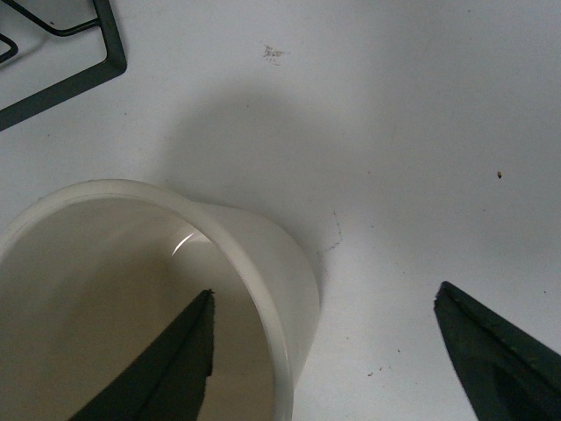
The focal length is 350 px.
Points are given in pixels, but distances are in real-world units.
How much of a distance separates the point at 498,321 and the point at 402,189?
8.8 centimetres

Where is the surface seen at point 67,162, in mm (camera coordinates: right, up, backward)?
(-125, 30, -202)

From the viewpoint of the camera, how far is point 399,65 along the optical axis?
0.162 metres

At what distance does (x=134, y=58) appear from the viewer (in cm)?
19.4

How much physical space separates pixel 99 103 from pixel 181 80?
52 millimetres

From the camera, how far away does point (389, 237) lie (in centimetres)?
16.0

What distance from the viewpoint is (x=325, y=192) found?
0.548ft

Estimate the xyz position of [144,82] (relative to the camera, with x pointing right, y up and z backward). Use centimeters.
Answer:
(-7.6, 7.4, -19.3)

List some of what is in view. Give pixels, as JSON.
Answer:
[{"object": "cup", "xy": [267, 259]}]

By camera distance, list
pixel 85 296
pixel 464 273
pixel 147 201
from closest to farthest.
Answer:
pixel 147 201 → pixel 85 296 → pixel 464 273

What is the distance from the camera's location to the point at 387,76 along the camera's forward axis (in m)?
0.163

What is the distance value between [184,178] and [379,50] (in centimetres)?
11.6

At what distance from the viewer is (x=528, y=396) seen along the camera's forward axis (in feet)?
0.221

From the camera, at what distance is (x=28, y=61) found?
202 mm

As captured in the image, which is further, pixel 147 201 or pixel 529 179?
pixel 529 179

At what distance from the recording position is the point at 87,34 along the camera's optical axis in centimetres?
19.4

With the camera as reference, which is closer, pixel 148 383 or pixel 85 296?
pixel 148 383

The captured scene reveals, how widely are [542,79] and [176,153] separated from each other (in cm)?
17.4
